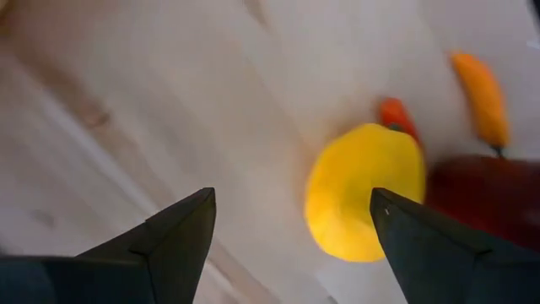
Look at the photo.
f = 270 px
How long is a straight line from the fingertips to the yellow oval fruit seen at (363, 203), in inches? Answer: approx. 1.6 inches
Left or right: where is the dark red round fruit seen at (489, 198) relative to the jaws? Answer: right
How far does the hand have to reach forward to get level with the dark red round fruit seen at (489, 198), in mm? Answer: approx. 12 millimeters
